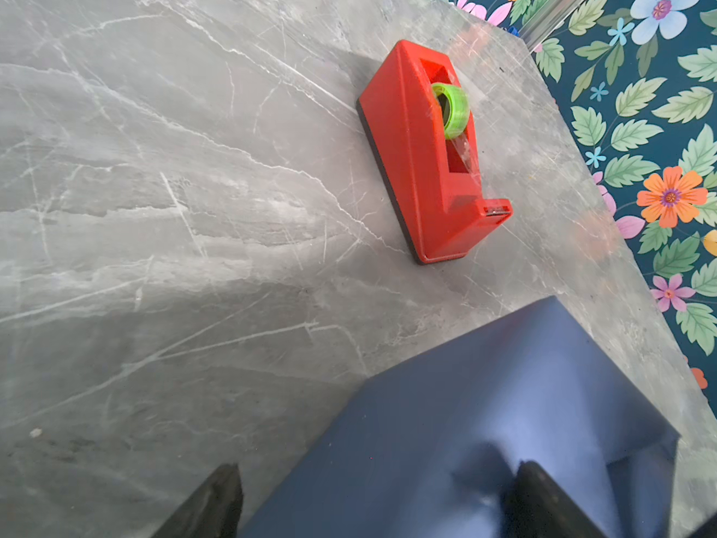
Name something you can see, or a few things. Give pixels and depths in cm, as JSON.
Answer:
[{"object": "paper", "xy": [443, 455], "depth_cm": 9.4}, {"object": "red tape dispenser", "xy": [429, 153], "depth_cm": 27.4}]

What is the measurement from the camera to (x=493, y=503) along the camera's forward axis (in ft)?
0.279

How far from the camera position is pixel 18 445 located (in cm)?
14.6

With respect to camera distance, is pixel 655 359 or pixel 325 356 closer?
pixel 325 356

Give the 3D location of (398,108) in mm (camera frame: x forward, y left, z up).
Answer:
(290, -32, 118)

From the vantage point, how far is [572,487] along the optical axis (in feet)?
0.318

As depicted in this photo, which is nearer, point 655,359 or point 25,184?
point 25,184

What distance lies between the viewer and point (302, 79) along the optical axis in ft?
1.012

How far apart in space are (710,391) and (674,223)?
257 millimetres

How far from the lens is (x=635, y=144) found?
1.946 ft

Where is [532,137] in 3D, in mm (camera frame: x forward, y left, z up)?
(520, -253, 178)

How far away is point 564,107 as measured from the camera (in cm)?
67.6

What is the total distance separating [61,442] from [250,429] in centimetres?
7.4

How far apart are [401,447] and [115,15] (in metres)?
0.289

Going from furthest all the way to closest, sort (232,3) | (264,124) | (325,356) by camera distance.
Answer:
(232,3) > (264,124) > (325,356)

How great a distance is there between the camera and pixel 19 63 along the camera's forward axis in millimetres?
200

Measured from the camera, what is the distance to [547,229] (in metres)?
0.440

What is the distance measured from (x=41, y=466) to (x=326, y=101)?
279mm
